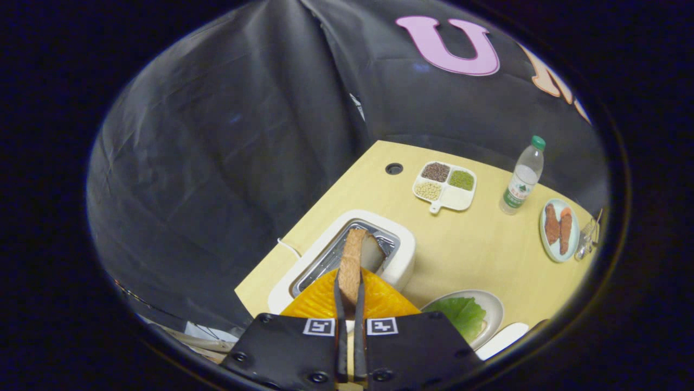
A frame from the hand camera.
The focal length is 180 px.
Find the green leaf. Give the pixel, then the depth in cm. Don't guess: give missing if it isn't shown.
(x=461, y=316), 19 cm
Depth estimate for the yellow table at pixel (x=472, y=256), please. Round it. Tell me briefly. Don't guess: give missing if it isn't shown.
Approximately 29 cm.
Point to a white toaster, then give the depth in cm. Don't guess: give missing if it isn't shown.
(x=406, y=256), 18 cm
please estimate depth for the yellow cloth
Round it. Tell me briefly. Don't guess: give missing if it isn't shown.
missing
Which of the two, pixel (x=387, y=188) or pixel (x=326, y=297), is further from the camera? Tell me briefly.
pixel (x=387, y=188)
